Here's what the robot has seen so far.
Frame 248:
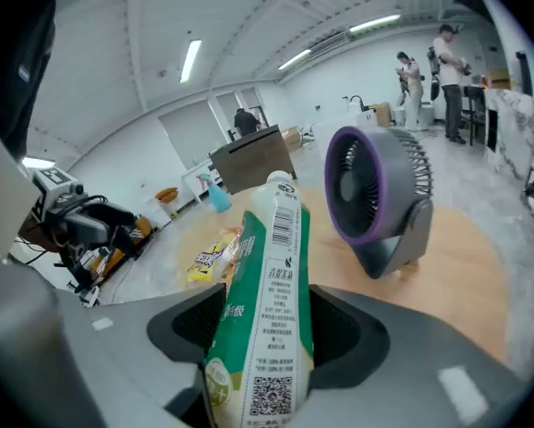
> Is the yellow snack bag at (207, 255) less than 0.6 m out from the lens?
yes
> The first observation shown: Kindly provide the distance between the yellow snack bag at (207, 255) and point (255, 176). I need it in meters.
1.26 m
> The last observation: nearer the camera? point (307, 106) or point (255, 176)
point (255, 176)
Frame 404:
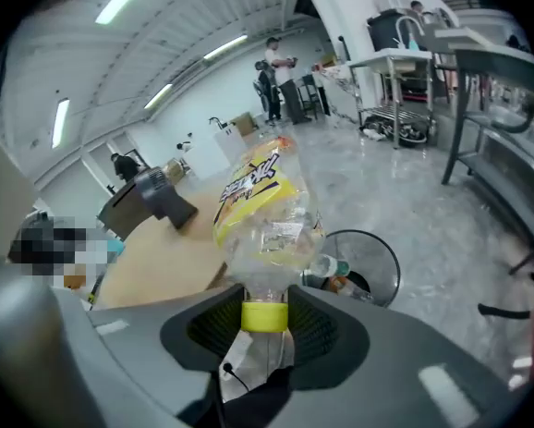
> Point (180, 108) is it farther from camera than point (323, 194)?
yes
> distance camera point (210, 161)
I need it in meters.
2.07 m
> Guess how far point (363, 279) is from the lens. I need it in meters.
0.46 m
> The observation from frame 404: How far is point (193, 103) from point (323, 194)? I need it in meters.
5.24 m
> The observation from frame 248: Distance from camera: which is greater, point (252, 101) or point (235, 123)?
point (252, 101)
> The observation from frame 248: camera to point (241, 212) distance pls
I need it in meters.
0.54 m
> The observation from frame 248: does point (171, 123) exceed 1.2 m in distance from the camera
yes
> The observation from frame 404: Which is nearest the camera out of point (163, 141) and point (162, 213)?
point (162, 213)
